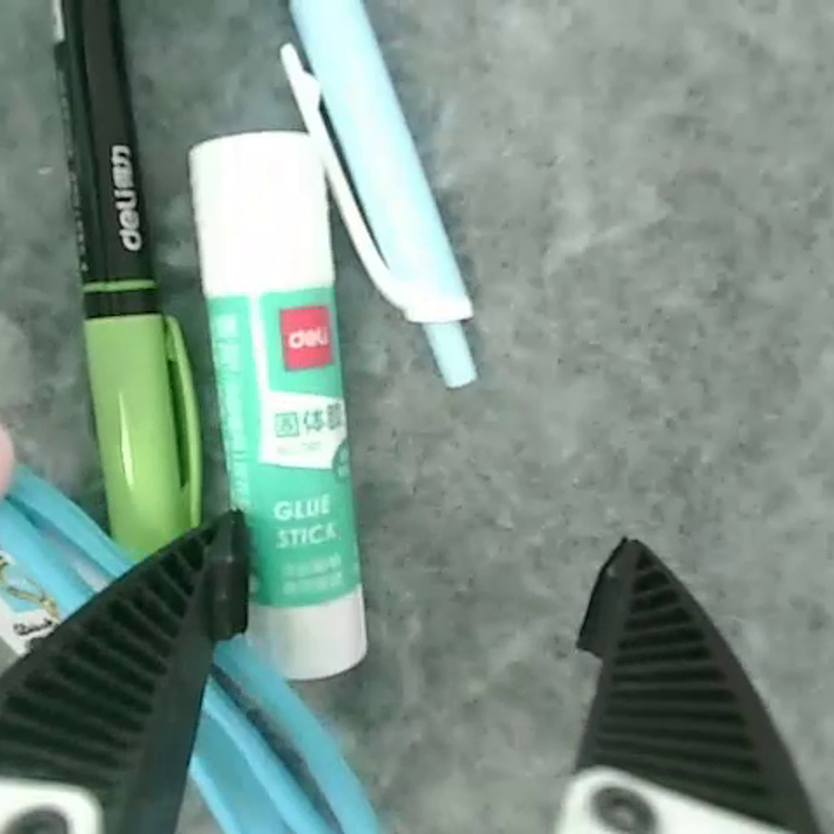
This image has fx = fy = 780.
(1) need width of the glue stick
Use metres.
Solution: 0.021 m
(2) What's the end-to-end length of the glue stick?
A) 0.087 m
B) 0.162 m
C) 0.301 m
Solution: A)
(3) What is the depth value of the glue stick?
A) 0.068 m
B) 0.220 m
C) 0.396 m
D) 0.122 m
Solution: D)
